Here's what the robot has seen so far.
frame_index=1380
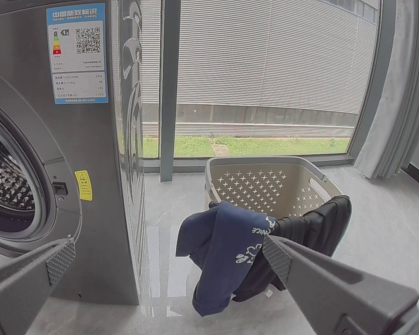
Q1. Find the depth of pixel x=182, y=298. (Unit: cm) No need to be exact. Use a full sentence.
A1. The depth at pixel x=182, y=298 is 58 cm.

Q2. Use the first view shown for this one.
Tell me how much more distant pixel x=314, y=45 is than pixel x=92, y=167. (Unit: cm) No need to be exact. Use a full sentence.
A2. Along the optical axis, pixel x=314, y=45 lies beyond pixel x=92, y=167 by 74 cm.

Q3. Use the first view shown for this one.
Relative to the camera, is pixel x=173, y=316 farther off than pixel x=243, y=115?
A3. No.

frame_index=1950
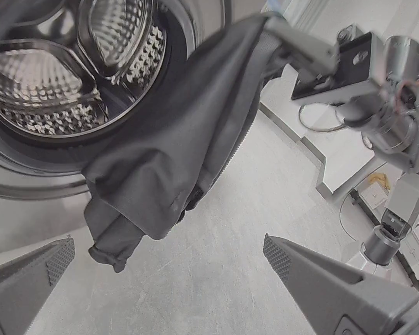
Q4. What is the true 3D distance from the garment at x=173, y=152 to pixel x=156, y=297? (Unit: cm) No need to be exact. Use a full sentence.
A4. The distance from the garment at x=173, y=152 to pixel x=156, y=297 is 55 cm.

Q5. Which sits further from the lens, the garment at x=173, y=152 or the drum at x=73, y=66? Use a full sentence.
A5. When the drum at x=73, y=66 and the garment at x=173, y=152 are compared by camera distance, the farther is the drum.

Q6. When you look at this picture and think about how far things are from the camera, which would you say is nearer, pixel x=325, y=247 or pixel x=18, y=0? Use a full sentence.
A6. In this photo, of pixel x=325, y=247 and pixel x=18, y=0, the one closer to the camera is pixel x=18, y=0.

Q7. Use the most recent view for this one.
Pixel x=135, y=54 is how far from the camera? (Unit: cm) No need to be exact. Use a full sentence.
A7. The photo places pixel x=135, y=54 at a depth of 49 cm.

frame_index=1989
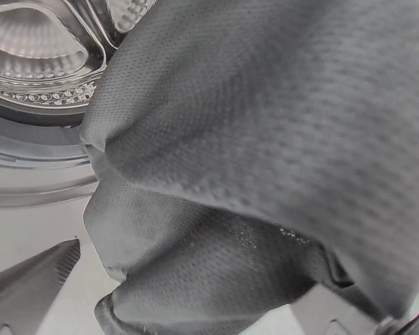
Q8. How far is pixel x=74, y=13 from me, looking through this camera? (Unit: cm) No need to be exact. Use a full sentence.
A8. The camera is separated from pixel x=74, y=13 by 25 cm.

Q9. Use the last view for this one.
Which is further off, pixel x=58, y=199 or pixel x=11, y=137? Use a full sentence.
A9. Of the two, pixel x=58, y=199 and pixel x=11, y=137, the farther is pixel x=58, y=199.

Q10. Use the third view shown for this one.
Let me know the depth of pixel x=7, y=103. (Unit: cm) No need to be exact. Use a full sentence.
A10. Pixel x=7, y=103 has a depth from the camera of 13 cm.

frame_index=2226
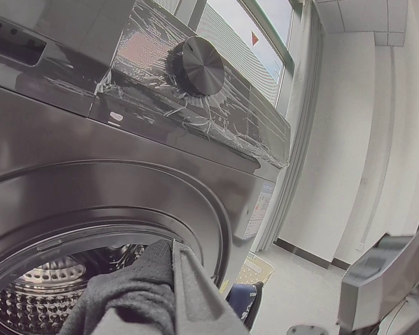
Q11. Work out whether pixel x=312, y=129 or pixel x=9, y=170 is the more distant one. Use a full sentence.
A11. Between pixel x=312, y=129 and pixel x=9, y=170, the greater distance from the camera belongs to pixel x=312, y=129.

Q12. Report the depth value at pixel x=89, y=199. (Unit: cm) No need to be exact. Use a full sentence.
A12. Seen from the camera, pixel x=89, y=199 lies at a depth of 15 cm.

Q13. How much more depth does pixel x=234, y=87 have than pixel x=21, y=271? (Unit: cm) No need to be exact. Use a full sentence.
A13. From the viewpoint, pixel x=234, y=87 is farther than pixel x=21, y=271 by approximately 12 cm.

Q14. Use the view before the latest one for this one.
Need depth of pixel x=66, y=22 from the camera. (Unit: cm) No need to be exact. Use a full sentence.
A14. Pixel x=66, y=22 has a depth from the camera of 25 cm.

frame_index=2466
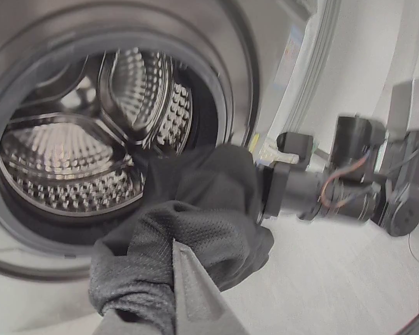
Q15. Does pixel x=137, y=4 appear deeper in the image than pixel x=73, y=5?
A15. Yes.

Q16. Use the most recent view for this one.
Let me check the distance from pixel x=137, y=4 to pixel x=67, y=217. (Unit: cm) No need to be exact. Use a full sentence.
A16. A straight line from pixel x=137, y=4 to pixel x=67, y=217 would be 31 cm long.

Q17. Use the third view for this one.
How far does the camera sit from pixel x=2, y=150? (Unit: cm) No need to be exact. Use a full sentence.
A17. The z-distance from the camera to pixel x=2, y=150 is 11 cm.

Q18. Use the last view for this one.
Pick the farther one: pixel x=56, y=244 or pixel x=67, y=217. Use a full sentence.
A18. From the camera's viewpoint, the farther of pixel x=56, y=244 and pixel x=67, y=217 is pixel x=67, y=217.

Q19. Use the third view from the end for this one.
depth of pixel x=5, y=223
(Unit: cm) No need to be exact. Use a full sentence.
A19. Pixel x=5, y=223 has a depth from the camera of 15 cm.

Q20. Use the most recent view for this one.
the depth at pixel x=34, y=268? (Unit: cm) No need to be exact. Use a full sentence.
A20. The distance from the camera to pixel x=34, y=268 comes out to 20 cm.

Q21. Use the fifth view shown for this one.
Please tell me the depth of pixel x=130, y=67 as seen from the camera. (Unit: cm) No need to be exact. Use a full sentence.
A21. Seen from the camera, pixel x=130, y=67 lies at a depth of 43 cm.

